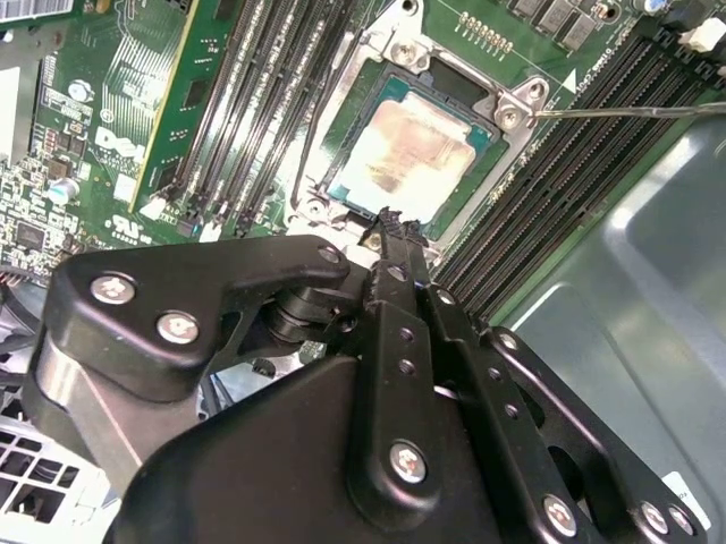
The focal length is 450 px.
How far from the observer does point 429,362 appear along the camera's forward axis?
0.290 ft

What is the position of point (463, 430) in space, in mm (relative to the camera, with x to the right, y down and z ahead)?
(19, 30, 84)

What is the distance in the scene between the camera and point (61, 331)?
2.58 inches

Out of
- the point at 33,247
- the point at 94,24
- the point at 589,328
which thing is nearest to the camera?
the point at 94,24

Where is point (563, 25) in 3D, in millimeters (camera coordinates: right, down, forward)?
(69, -83, 151)

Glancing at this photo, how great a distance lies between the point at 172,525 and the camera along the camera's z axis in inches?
1.88

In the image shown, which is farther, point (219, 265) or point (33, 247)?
point (33, 247)

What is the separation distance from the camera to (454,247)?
0.673 ft

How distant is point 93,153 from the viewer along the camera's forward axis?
181 millimetres

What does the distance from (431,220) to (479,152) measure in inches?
1.38

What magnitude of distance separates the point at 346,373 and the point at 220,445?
2.9 centimetres

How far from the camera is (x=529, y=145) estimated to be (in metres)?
0.179

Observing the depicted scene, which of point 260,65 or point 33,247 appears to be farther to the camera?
point 33,247

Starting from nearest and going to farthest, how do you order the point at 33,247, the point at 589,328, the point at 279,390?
the point at 279,390
the point at 589,328
the point at 33,247

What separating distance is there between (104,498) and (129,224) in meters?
0.137

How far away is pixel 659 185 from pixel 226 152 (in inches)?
6.93

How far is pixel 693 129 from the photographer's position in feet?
0.573

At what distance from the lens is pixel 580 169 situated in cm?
18.4

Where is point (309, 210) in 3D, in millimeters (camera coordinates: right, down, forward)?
(-22, -25, 188)

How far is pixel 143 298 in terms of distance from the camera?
7.1 centimetres

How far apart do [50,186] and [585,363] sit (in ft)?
0.764

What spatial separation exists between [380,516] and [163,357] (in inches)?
1.45

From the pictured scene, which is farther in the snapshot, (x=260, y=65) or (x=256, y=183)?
(x=256, y=183)
